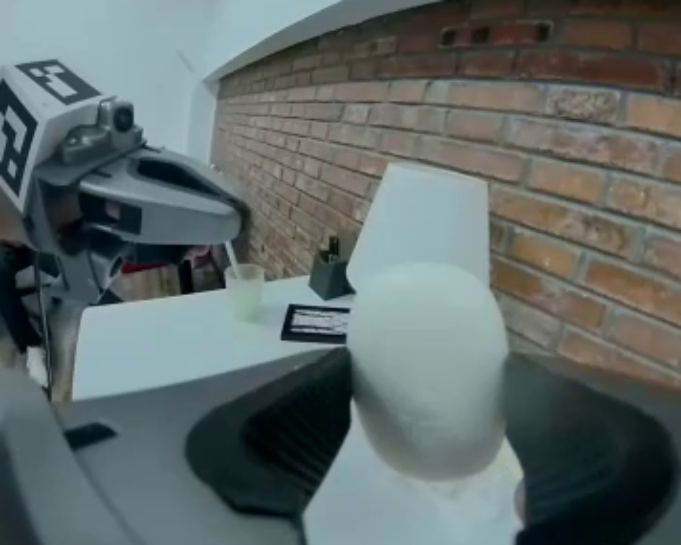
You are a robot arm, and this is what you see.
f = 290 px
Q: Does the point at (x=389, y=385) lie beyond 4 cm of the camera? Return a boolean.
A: True
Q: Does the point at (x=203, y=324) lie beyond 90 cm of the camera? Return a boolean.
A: False
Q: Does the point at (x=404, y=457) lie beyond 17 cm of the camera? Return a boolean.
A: False
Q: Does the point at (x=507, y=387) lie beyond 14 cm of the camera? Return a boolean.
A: False
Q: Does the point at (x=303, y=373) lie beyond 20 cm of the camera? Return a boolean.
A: False
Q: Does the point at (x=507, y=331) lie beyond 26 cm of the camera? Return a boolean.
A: True
